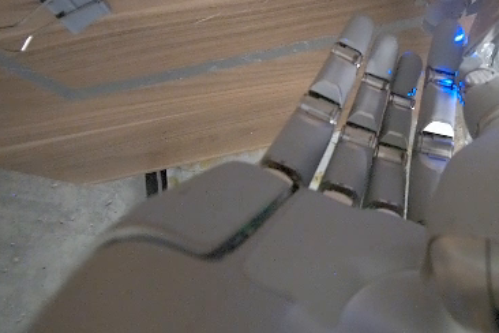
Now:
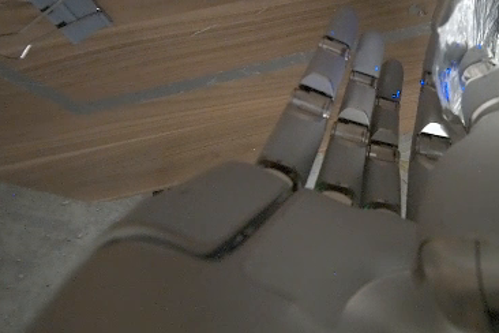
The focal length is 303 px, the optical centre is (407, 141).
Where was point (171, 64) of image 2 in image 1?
[171, 52]
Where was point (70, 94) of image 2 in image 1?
[63, 81]
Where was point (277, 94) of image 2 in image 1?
[278, 81]
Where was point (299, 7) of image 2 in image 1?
out of view
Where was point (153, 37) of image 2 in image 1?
[153, 25]
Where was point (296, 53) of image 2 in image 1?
[300, 42]
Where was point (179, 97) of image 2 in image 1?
[178, 83]
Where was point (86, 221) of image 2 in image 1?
[78, 204]
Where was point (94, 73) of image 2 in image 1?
[90, 59]
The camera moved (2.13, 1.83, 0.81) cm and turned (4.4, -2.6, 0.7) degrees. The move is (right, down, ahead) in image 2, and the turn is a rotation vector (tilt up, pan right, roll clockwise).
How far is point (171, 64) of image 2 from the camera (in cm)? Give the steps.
In image 1: (171, 52)
Lens distortion: small, but non-square pixels can throw off triangulation
Estimated depth ≈ 33.7 cm
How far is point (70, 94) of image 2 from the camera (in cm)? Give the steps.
In image 1: (63, 81)
Lens distortion: small
Without the rotation = (63, 81) rotated by (-4.4, 2.6, -0.7) degrees = (96, 111)
Parallax in x = 96 - 70 = 26 px
Pixels from centre = 96 - 407 = -311 px
Depth = (focal length × move right - pixels from centre × move ahead) / parallax = (303 × 2.13 - (-311) × 0.81) / 26 = (645.39 - (-251.91)) / 26 = 897.3 / 26 = 34.5 cm
